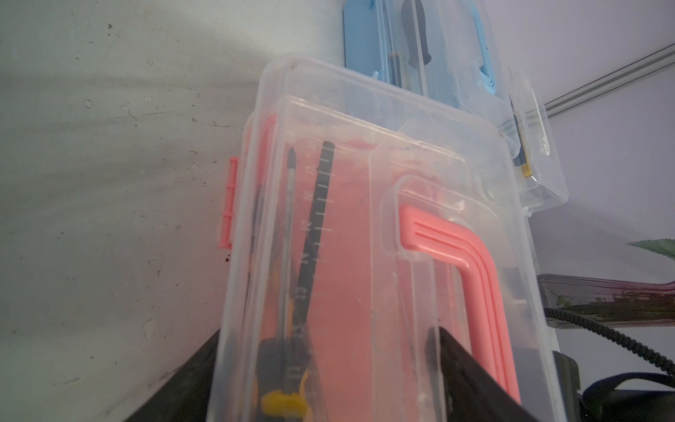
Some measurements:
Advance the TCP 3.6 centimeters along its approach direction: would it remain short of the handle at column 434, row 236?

no

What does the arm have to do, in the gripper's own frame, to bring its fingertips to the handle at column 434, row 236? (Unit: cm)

4.0 right, 3.6 up, 1.7 forward

